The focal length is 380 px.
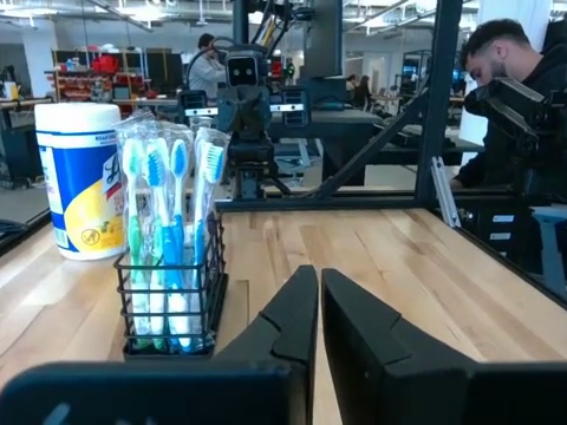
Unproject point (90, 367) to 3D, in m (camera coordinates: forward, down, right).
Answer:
(0.035, 0.015, -0.018)

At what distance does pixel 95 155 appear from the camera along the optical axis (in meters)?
0.509

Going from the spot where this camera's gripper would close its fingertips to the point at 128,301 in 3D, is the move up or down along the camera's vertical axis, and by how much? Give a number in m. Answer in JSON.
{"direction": "down", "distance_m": 0.061}

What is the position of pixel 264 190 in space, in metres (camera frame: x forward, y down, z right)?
(0.794, -0.045, -0.040)

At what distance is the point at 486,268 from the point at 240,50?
46.6 centimetres

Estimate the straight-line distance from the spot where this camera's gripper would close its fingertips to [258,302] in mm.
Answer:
354

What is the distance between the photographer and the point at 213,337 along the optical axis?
37.3 centimetres

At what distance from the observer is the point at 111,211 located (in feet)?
1.791

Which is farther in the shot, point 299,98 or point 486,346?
point 299,98

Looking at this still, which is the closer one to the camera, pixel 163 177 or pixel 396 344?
pixel 396 344

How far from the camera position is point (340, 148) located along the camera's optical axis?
1127 mm

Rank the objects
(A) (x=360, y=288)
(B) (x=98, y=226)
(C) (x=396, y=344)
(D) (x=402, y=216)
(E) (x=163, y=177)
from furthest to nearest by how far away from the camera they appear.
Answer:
1. (D) (x=402, y=216)
2. (B) (x=98, y=226)
3. (E) (x=163, y=177)
4. (A) (x=360, y=288)
5. (C) (x=396, y=344)

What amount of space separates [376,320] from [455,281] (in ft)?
1.560

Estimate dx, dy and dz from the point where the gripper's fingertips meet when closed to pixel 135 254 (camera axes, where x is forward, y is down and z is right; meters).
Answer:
(0.233, 0.017, -0.143)

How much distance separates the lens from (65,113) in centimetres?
48.5

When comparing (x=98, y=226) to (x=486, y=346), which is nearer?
(x=486, y=346)

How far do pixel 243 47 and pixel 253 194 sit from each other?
11.51 inches

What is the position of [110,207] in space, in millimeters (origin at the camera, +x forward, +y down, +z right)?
(543, -7, -246)

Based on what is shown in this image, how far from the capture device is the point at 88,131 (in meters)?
0.496

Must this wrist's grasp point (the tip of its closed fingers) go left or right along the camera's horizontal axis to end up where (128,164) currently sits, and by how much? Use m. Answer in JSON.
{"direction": "left", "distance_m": 0.142}

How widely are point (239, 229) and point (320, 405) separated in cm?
39.5

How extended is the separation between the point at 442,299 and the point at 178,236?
317 mm

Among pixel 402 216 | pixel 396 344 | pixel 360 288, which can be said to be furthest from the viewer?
pixel 402 216

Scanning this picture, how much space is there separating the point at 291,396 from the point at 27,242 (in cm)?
70.8

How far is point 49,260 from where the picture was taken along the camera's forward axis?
0.552m

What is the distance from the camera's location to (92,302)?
0.448 m

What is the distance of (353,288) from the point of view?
89mm
